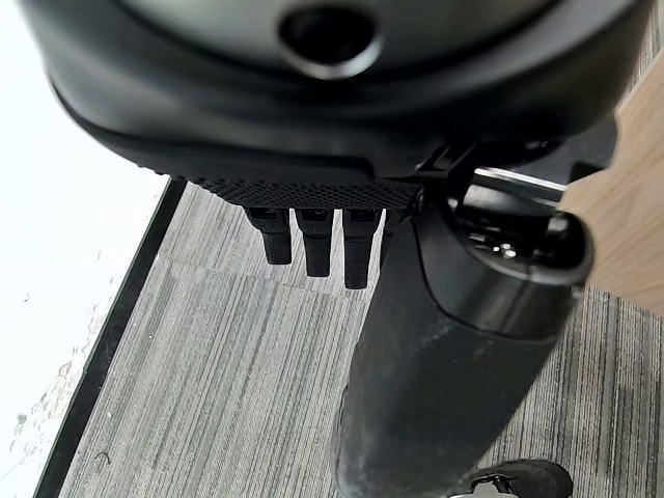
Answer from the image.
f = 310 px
Could you estimate how far the spot at (93, 296) is from the camera?
Answer: About 51.3 cm
Could you estimate how far the spot at (634, 457) is from the camera?
Answer: About 46.7 cm
Could you estimate how far the spot at (83, 392) is from the camera?
Answer: About 49.2 cm
Could you estimate how far the spot at (462, 48) is from the camera?
Answer: About 4.0 cm
